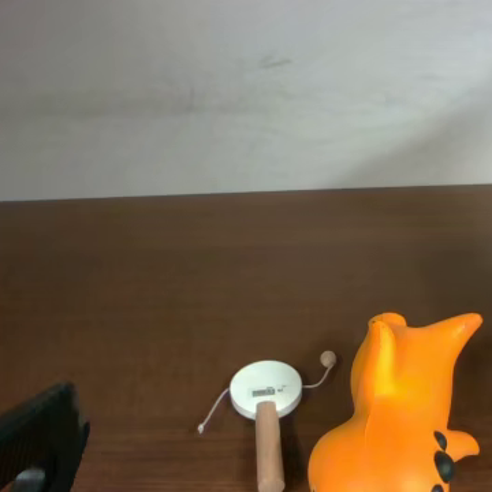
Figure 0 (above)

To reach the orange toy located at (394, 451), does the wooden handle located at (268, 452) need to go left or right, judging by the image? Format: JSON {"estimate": "right"}
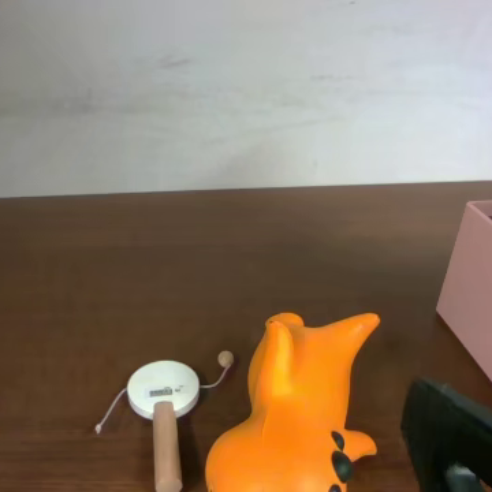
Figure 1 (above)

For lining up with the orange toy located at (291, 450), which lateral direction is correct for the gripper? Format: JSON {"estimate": "right"}
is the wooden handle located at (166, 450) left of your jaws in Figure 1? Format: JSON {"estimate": true}
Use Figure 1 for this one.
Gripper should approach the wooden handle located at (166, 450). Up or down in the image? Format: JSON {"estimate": "down"}
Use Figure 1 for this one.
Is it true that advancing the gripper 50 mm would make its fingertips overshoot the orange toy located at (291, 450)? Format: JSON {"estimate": false}
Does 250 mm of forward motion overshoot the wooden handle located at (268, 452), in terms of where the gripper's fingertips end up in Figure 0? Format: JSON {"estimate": true}
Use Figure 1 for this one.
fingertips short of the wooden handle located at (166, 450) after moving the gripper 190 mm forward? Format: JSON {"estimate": false}
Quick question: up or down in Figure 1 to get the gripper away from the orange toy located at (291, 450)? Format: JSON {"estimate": "up"}
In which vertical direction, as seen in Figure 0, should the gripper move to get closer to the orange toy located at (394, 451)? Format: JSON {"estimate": "down"}
